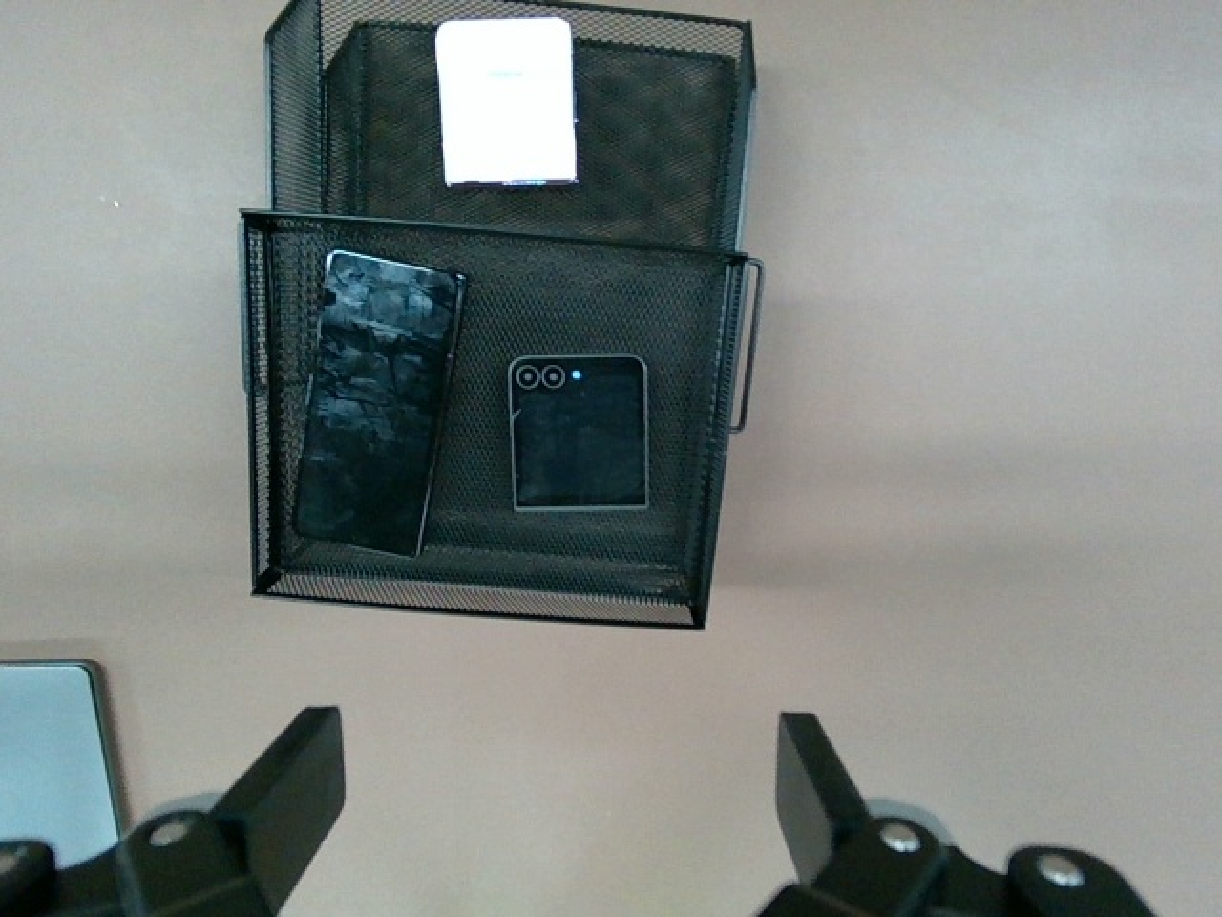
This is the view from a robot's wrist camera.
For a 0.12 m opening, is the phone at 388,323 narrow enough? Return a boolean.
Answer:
True
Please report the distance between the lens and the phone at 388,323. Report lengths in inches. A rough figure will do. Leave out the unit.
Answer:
16
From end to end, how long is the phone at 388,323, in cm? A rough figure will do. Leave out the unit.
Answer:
16
